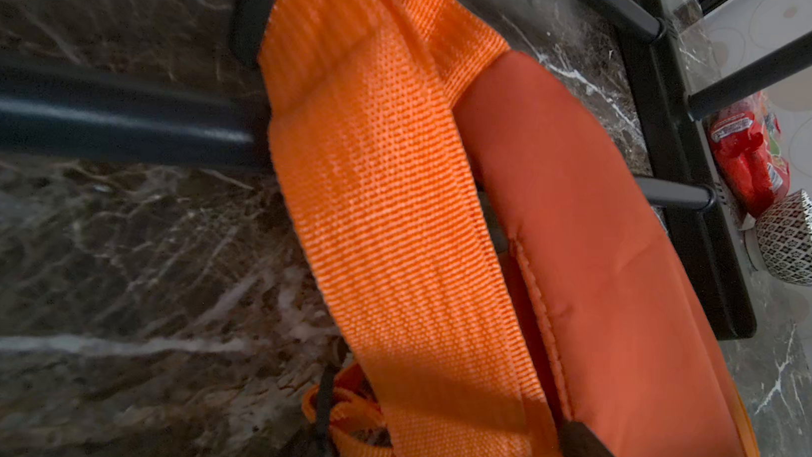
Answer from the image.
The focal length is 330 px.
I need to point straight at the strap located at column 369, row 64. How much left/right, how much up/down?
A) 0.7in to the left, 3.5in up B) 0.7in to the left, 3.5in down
A
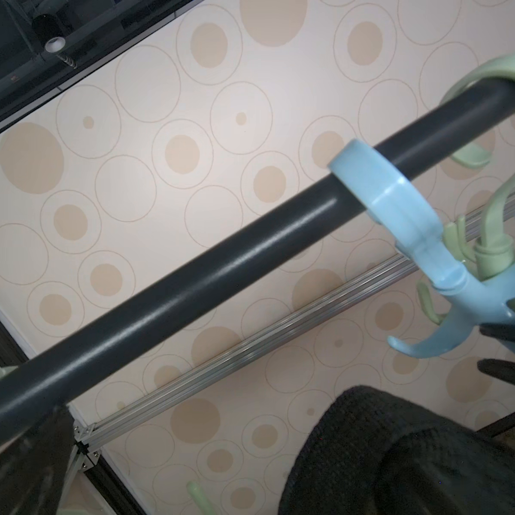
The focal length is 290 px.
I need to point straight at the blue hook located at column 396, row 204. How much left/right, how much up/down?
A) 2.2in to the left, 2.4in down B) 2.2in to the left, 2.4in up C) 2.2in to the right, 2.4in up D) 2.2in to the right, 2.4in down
C
